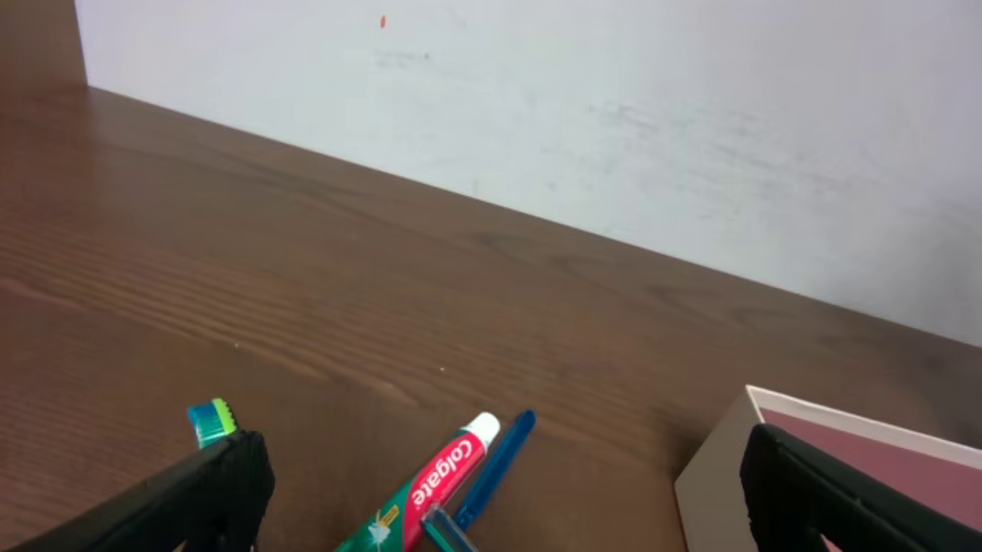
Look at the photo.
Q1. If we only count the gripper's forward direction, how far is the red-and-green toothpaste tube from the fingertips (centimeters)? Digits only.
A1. 8.8

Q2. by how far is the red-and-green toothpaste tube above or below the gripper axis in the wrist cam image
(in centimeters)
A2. 13.9 down

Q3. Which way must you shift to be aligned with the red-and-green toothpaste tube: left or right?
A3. left

